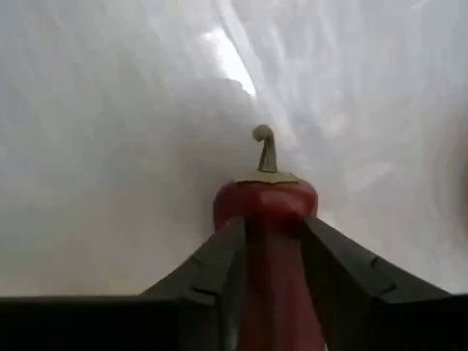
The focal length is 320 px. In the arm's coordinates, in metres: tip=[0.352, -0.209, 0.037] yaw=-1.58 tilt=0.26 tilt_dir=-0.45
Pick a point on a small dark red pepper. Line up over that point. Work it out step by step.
Small dark red pepper: pixel (264, 207)
Spot straight below the gripper: (273, 231)
Gap right in the image ≈ -0.004 m
Gap up in the image ≈ 0.010 m
Image right, in the arm's axes = (cos(yaw), sin(yaw)) = (cos(-1.58), sin(-1.58)) = (-0.009, -1.000)
Image up, in the arm's axes = (-sin(yaw), cos(yaw)) = (1.000, -0.009)
Move = gap right × image right + gap up × image up = -0.004 × (-0.009, -1.000) + 0.010 × (1.000, -0.009) = (0.010, 0.004) m
Target = tip + move = (0.352, -0.209) + (0.010, 0.004) = (0.362, -0.205) m
Length of the move = √(0.010² + 0.004²) = 0.011 m
Lined up before the move (within 0.02 m)? 0.011 < 0.02, so yes
